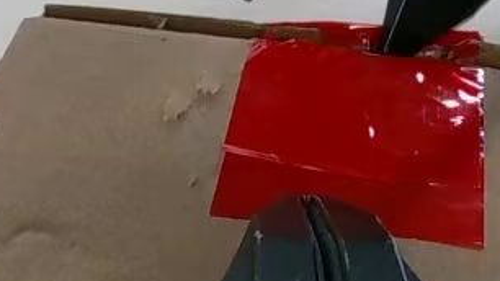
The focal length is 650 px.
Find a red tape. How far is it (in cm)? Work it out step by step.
Position in the image: (361, 134)
Endpoints: (232, 113), (480, 144)
Size in pixels = √((480 − 232)² + (144 − 113)²) = 250 px
Real size ≈ 4.5 cm
Distance from the camera = focal length × real size ÷ size in pixels = 650 × 4.5 ÷ 250 = 11.7 cm
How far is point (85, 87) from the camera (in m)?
0.126
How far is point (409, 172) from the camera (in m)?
0.111
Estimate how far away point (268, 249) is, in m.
0.075
